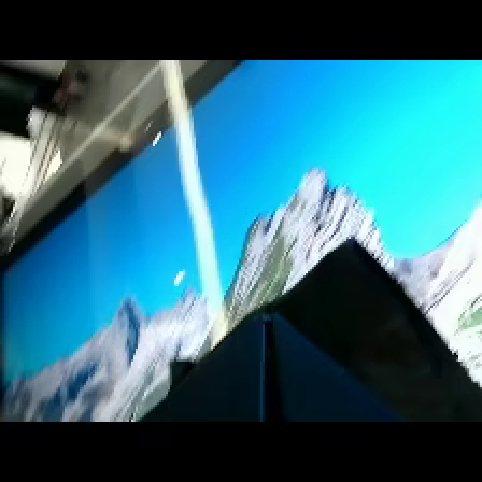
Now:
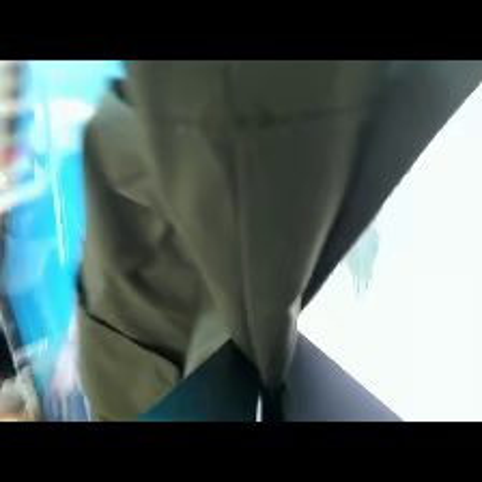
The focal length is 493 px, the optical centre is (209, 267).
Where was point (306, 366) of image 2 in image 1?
on the gripper
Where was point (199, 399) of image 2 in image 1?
on the gripper
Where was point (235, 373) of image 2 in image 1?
on the gripper
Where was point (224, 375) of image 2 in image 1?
on the gripper
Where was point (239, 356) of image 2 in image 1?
on the gripper
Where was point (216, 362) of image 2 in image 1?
on the gripper
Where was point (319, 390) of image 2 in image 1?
on the gripper
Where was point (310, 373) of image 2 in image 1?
on the gripper
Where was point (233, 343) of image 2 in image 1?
on the gripper
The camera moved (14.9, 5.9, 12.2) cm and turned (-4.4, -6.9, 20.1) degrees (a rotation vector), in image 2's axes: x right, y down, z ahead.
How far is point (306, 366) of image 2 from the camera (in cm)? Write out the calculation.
Same point in image 1: it moves with the camera, so can't triangulate
Estimated depth ≈ 12.3 cm
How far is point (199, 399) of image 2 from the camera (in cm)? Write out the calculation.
Same point in image 1: it moves with the camera, so can't triangulate
Estimated depth ≈ 10.7 cm
